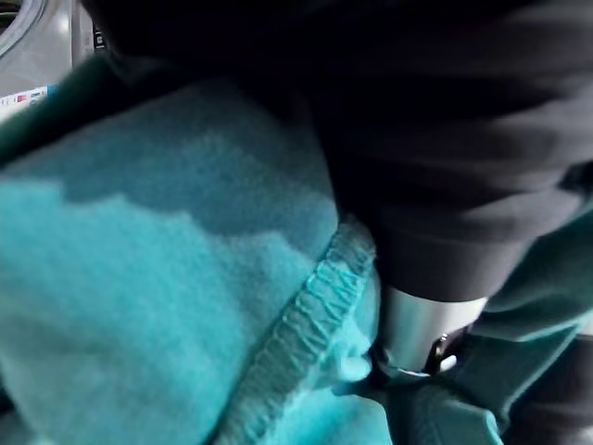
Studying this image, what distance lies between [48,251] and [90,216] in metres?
0.011

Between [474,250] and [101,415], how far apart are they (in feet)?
0.325

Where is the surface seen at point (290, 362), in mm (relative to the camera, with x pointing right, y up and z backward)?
(-3, -32, -68)

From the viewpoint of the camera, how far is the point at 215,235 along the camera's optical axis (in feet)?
0.221

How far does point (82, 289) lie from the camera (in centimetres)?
6.2

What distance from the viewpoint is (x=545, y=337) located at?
7.7cm

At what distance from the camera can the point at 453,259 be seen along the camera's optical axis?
7.3 centimetres

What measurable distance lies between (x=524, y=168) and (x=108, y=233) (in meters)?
0.098

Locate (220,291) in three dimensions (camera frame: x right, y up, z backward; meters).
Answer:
(-0.020, -0.014, -0.067)

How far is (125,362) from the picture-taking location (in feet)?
0.216

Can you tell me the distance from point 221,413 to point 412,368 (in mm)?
53

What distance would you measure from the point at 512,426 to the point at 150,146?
0.121 metres

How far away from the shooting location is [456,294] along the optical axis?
77 mm

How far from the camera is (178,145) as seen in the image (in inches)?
2.50

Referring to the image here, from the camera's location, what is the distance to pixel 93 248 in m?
0.066

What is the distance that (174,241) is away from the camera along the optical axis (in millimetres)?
73

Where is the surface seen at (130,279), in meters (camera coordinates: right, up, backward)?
(-0.043, -0.012, -0.069)

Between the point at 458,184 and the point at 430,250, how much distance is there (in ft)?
0.059
